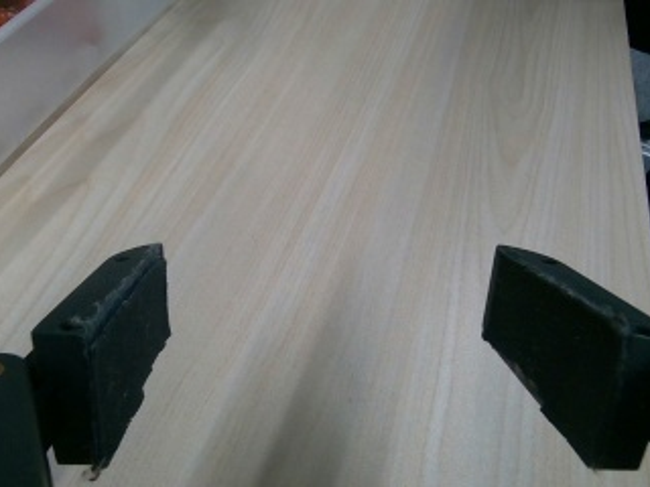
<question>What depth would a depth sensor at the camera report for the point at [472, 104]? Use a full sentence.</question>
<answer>From where the picture was taken, the point at [472, 104] is about 9.5 inches away.</answer>
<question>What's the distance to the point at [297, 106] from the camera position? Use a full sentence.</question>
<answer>In this image, the depth of the point at [297, 106] is roughly 8.5 inches.</answer>
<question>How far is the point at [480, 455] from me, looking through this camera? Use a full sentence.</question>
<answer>The camera depth at the point at [480, 455] is 5.6 inches.</answer>
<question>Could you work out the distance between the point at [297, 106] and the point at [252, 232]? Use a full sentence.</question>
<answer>The segment joining the point at [297, 106] and the point at [252, 232] has a length of 3.1 inches.</answer>
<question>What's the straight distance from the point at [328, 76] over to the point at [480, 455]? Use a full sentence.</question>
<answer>The point at [480, 455] lies at a distance from the point at [328, 76] of about 7.3 inches.</answer>
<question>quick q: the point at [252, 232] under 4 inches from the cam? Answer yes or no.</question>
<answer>no</answer>
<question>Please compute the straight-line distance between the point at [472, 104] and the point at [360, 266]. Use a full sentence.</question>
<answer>Taking depth into account, the point at [472, 104] and the point at [360, 266] are 5.0 inches apart.</answer>
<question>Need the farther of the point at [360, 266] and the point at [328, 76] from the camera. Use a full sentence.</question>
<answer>Looking at the point at [360, 266] and the point at [328, 76], the one further back is the point at [328, 76].</answer>
